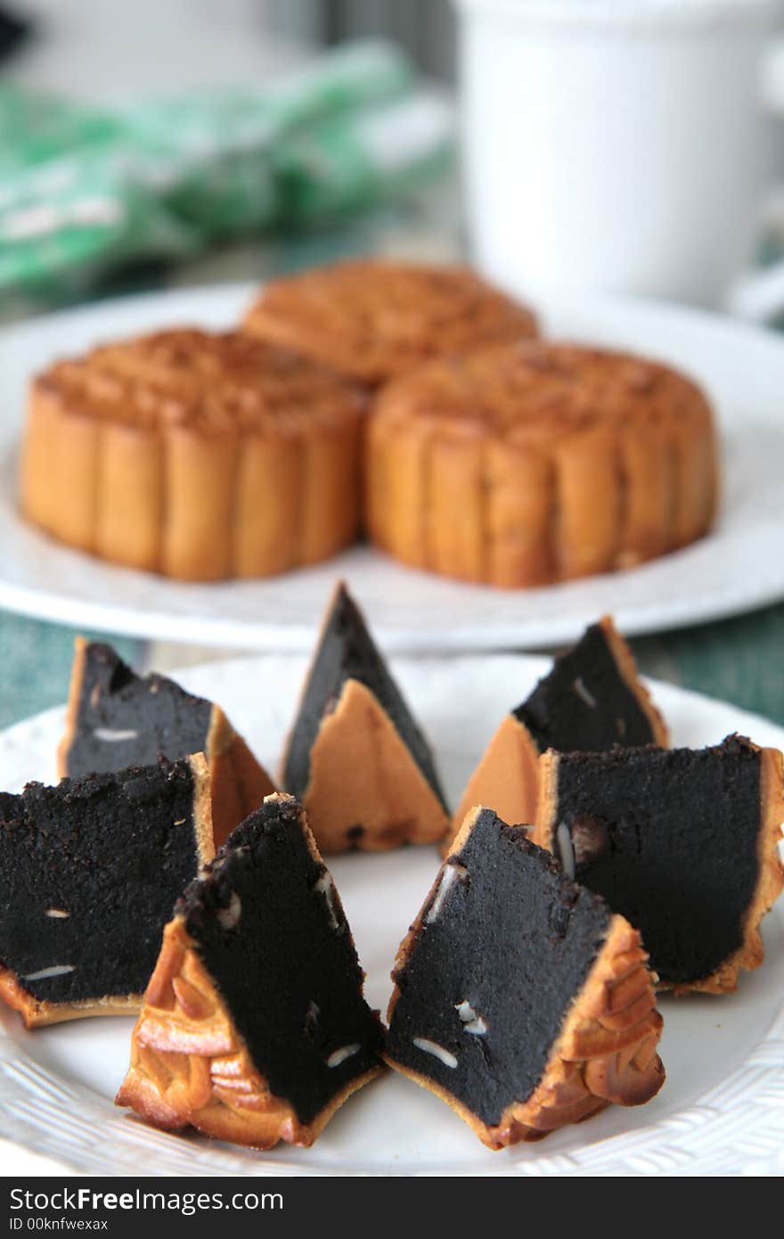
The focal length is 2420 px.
Operator: At what distance from the camera does the golden brown crust at <539, 463> appear? A rough figure will do.
Robot: ~486 millimeters
Operator: Is the triangular cake slice at <256, 995> less than 590 millimeters from the camera? True or false?
Robot: true
Operator: Identify whichever of the spot at pixel <698, 980> and the spot at pixel <762, 8> lies farther from the camera.
Robot: the spot at pixel <762, 8>
Operator: Along the viewing direction, how far away is the spot at pixel <673, 346>? A rough figure will do.
Robot: ~635 millimeters
